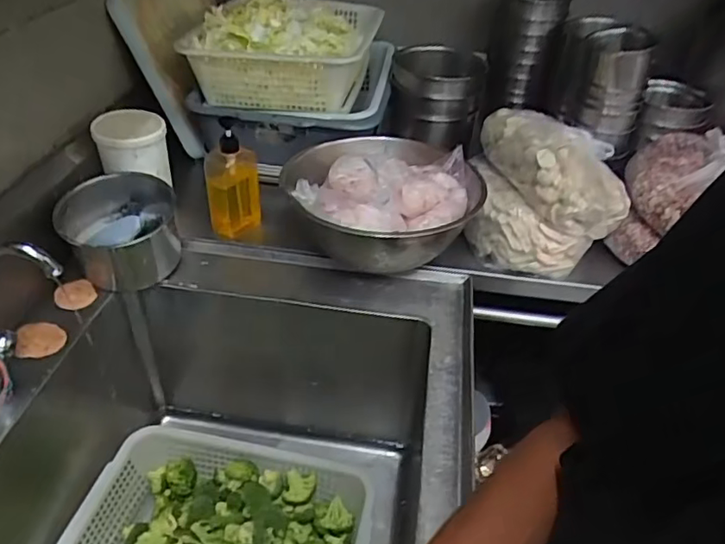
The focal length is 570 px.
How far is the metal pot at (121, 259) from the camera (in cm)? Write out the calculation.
Opposite edges: (54, 229), (177, 229)
Real span ≈ 19.9 cm
Span in the image = 177 − 54 = 123 px
Distance = focal length × real span / span in the image = 570 × 19.9 / 123 = 92.2 cm
